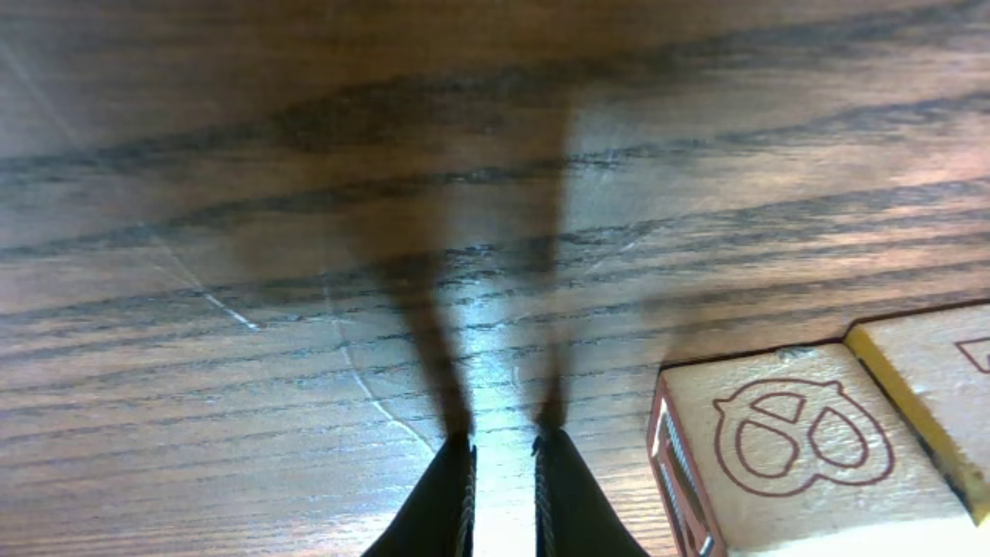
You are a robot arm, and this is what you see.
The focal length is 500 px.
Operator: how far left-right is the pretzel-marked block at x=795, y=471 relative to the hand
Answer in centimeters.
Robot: right by 4.1
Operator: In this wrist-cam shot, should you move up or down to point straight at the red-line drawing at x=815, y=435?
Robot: up
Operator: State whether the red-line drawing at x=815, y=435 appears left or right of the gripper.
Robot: right
